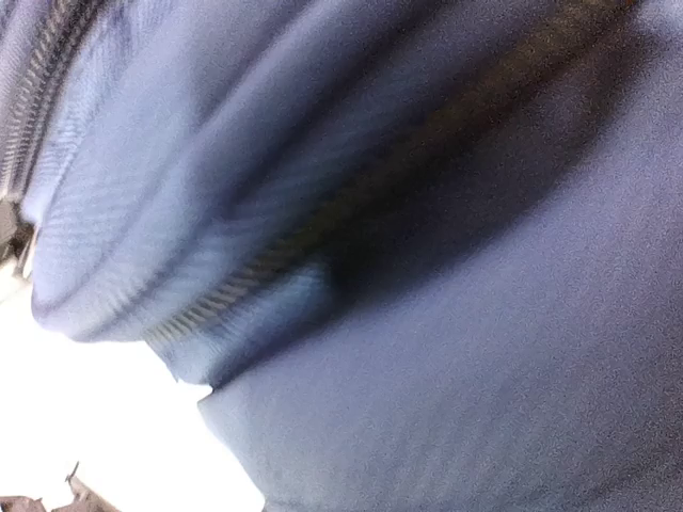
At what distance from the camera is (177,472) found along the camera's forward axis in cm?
27.6

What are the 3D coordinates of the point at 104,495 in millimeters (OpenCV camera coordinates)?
(-307, 319, 352)

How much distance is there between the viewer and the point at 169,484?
0.28 meters

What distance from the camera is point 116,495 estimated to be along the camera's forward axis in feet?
1.10

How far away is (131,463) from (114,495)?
0.10 meters

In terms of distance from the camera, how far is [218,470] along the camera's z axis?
0.820 ft

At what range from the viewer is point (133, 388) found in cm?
31.3

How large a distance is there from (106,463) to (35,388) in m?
0.23

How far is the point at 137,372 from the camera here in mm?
310

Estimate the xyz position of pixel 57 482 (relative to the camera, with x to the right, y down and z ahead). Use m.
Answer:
(-0.463, 0.378, 0.411)

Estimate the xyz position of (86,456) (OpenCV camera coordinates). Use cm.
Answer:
(-34.2, 27.6, 37.8)

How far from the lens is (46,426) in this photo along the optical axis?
1.440 ft

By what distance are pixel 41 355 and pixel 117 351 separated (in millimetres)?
292

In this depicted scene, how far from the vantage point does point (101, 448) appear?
353 millimetres

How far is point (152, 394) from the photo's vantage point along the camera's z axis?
0.30 m
